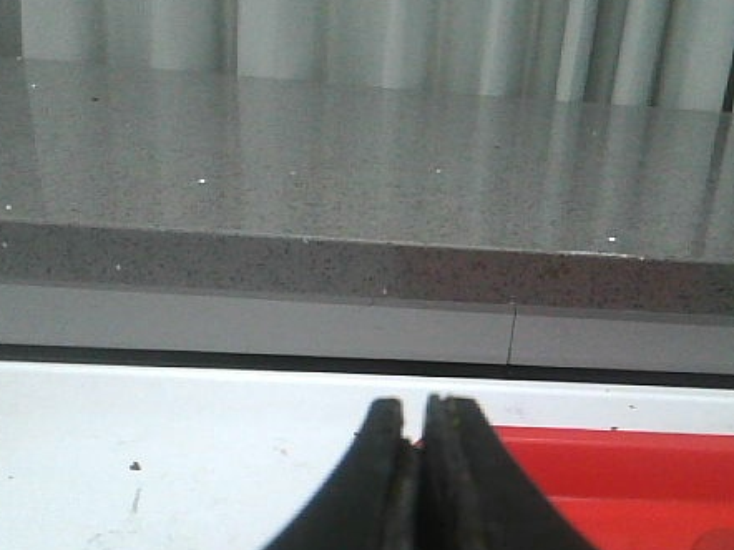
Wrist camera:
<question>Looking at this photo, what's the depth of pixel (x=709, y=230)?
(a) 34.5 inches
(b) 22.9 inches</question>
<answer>b</answer>
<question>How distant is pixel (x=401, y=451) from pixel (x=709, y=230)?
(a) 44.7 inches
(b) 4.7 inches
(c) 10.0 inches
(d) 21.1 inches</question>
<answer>d</answer>
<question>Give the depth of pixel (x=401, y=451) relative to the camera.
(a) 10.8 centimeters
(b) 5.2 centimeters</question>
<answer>a</answer>
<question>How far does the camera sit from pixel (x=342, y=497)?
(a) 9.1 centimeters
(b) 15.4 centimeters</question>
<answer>a</answer>
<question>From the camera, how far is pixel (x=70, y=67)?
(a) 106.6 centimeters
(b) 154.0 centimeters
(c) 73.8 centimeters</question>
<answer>a</answer>
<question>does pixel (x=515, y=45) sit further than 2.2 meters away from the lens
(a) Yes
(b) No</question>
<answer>b</answer>
